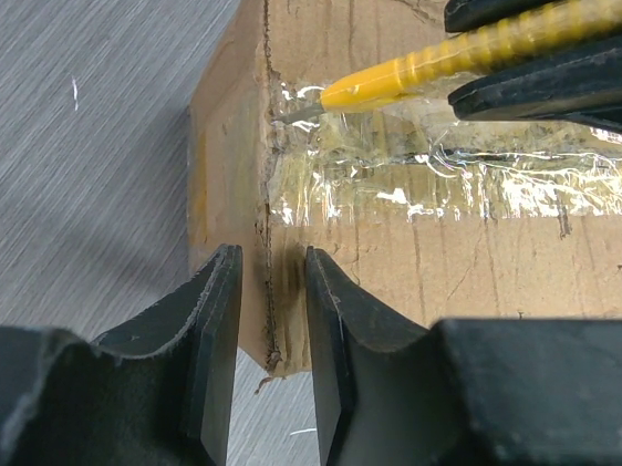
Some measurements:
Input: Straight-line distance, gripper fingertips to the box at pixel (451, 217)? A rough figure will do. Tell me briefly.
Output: Approximately 8 cm.
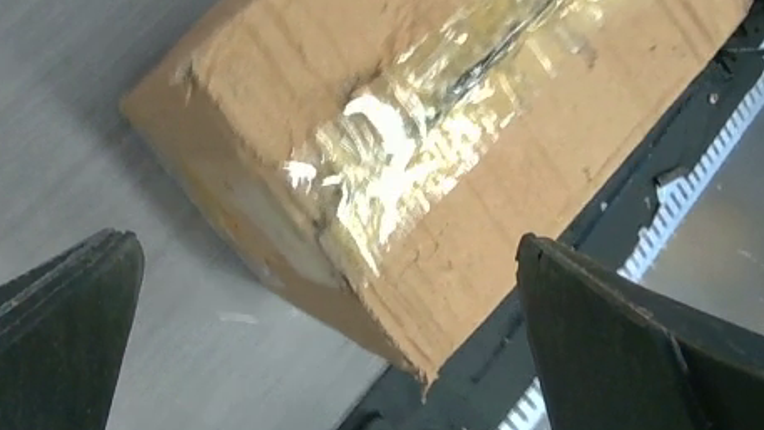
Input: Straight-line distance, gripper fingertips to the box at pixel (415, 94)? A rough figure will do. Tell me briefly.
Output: Approximately 11 cm.
